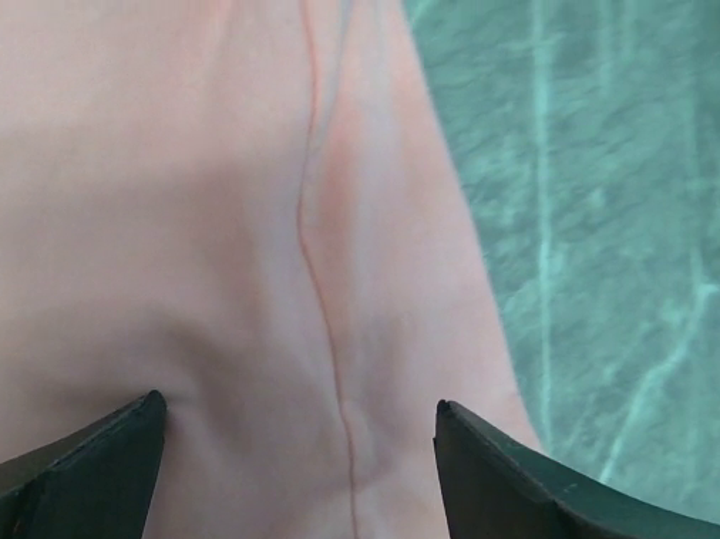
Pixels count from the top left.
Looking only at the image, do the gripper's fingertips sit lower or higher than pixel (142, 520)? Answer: higher
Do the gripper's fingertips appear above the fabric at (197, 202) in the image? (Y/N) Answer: N
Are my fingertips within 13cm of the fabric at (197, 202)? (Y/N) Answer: Y
